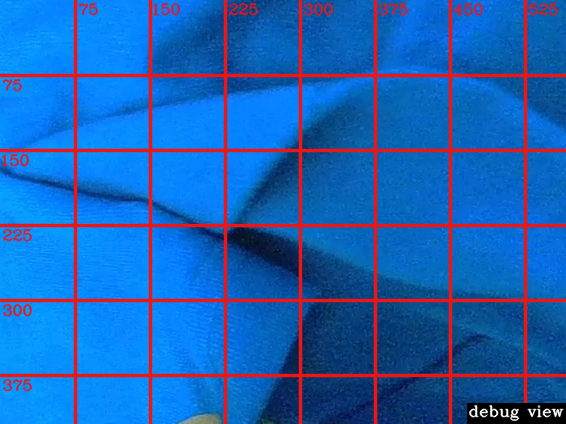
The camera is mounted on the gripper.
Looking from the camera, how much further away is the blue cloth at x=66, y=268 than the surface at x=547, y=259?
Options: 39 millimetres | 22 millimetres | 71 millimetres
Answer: 22 millimetres
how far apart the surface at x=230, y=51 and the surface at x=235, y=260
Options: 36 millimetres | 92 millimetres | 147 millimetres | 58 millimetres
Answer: 36 millimetres
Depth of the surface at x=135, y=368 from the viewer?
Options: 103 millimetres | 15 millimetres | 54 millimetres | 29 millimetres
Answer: 103 millimetres
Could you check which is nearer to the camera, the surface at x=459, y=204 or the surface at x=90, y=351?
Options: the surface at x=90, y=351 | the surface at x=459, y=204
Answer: the surface at x=459, y=204
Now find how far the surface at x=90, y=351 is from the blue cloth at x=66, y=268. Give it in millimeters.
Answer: 19 millimetres
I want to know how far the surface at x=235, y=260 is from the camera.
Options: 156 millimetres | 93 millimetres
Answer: 93 millimetres
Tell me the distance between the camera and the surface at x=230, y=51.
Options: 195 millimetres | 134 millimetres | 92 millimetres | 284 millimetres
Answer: 92 millimetres
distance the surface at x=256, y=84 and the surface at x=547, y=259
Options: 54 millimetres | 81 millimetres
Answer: 54 millimetres
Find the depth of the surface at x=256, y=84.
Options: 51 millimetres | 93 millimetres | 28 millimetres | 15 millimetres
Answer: 93 millimetres
